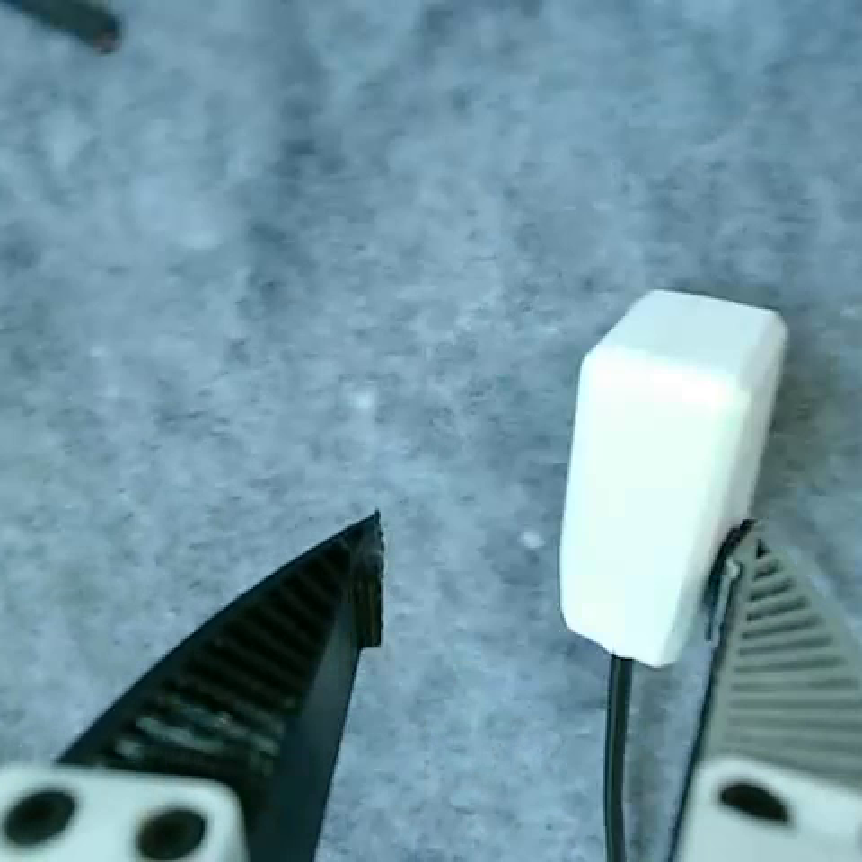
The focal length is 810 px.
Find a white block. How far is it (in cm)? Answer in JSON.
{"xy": [667, 467], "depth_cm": 11.2}
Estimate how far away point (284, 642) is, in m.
0.100
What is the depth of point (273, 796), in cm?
7.9
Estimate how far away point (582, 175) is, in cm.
12.1
